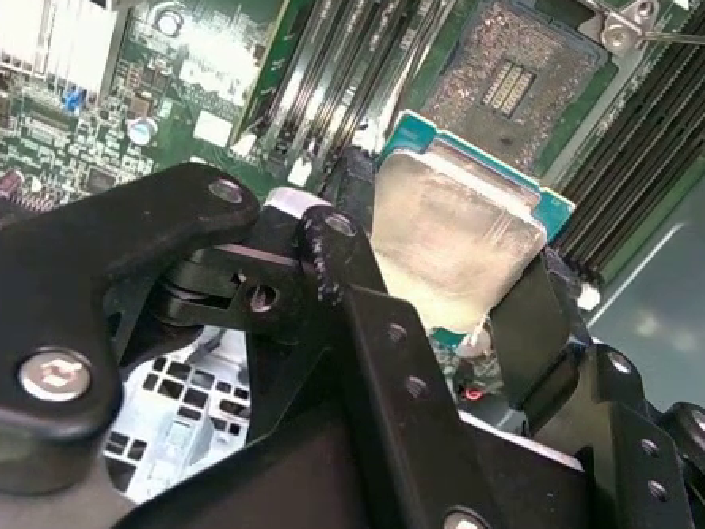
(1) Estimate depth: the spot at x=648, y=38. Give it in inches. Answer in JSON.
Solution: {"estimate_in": 8.4}
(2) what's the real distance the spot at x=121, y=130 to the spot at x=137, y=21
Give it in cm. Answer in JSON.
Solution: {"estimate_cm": 4.5}
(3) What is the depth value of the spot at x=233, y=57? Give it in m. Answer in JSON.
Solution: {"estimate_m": 0.238}
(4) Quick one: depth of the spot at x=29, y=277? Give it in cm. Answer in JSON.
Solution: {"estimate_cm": 7.2}
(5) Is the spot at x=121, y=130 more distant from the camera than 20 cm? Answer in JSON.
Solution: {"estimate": true}
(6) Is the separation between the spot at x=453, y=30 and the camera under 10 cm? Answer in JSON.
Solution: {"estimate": false}
